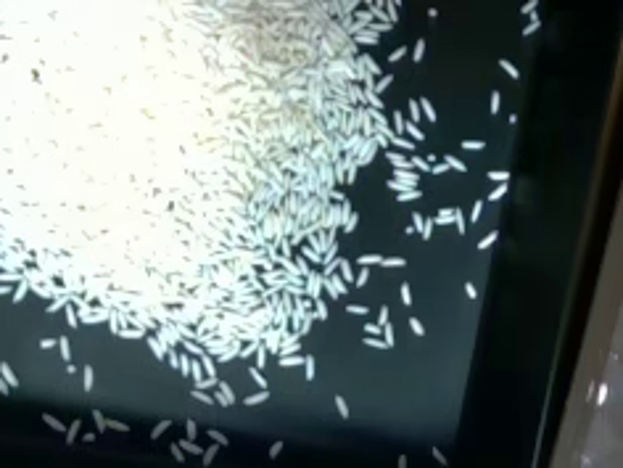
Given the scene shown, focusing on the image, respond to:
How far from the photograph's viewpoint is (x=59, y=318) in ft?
0.784

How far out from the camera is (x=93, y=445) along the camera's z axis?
241 millimetres

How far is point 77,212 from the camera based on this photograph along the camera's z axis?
23.8 cm

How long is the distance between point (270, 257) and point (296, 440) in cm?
5.2

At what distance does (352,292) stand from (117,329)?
0.064 meters

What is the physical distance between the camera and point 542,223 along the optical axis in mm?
234

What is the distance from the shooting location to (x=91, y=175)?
0.780ft

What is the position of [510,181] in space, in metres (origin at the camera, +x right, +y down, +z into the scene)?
(0.058, -0.015, 0.245)

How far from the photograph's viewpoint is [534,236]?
237 millimetres

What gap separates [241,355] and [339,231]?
44 millimetres

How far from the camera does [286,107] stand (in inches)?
9.47

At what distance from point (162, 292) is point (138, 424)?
0.037 meters

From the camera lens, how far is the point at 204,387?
242 mm

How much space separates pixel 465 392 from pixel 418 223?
0.168 feet

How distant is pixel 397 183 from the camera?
243 mm

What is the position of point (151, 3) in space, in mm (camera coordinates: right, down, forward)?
(-41, -61, 238)

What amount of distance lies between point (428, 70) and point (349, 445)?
10.9cm

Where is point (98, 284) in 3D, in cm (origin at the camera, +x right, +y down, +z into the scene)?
(-5.5, 1.4, 23.9)
